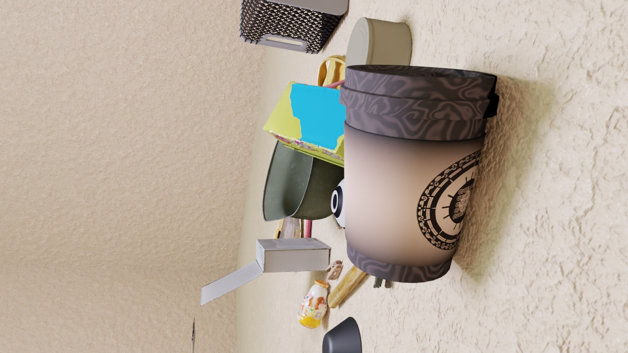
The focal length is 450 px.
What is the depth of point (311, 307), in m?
1.028
